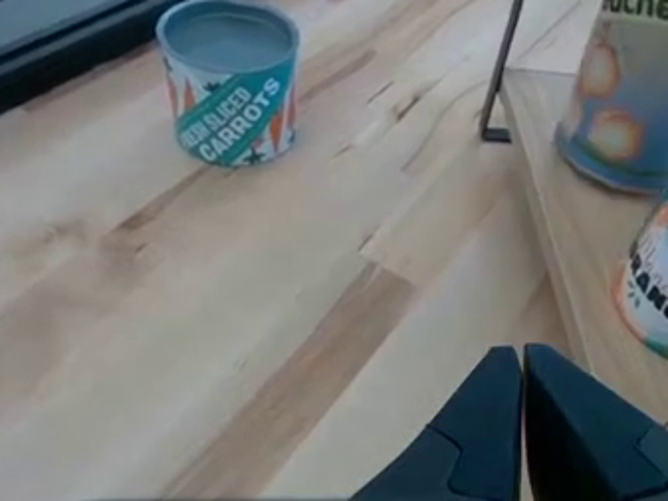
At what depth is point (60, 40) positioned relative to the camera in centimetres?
37.8

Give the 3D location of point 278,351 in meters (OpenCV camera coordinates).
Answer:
(-0.022, 0.043, 0.278)

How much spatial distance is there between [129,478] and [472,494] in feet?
0.692

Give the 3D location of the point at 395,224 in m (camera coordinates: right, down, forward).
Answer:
(0.032, -0.013, 0.328)

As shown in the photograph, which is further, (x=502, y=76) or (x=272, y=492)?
(x=502, y=76)

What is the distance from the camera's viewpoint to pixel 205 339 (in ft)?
0.919

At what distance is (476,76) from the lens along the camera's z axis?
0.417 meters

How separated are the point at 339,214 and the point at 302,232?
0.022 meters

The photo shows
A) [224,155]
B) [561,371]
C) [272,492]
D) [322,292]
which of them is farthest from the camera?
[224,155]

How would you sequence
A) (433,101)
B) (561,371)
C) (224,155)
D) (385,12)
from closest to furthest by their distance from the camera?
(561,371)
(224,155)
(433,101)
(385,12)

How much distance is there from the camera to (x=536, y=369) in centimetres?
8.9

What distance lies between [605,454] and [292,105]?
302 mm

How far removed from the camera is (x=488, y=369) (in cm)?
9.2

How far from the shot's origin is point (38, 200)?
32.3cm

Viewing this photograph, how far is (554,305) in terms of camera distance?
0.979 feet

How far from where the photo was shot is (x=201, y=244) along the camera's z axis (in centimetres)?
31.2

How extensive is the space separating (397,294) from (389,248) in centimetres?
2.7

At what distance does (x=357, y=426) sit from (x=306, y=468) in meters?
0.025

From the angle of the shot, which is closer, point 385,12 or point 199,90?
point 199,90

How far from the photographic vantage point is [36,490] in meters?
0.239

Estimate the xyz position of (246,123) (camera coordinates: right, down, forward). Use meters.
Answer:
(-0.040, -0.061, 0.326)

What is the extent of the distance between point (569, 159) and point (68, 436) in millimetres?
236

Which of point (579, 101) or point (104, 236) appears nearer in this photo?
point (579, 101)
